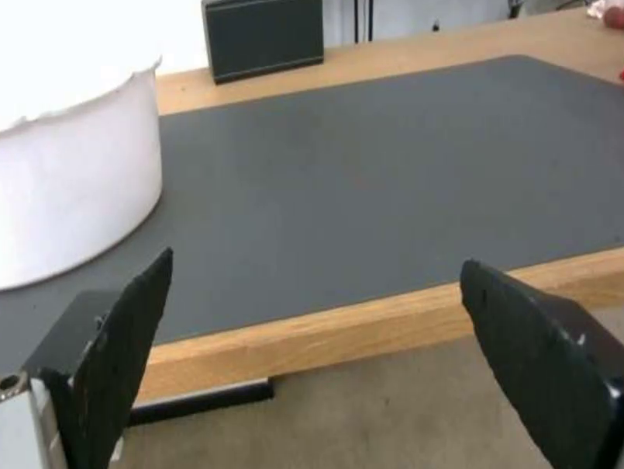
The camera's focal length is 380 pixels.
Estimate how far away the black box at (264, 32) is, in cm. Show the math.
Actual span ≈ 20.1 cm
Endpoints: (207, 42), (322, 23)
Apparent span = √((322 − 207)² + (42 − 23)²) = 117 px
Depth = focal length × actual span ÷ apparent span = 380 × 20.1 ÷ 117 = 65.3 cm
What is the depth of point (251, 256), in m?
0.28
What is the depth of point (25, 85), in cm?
39.5
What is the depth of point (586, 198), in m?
0.29
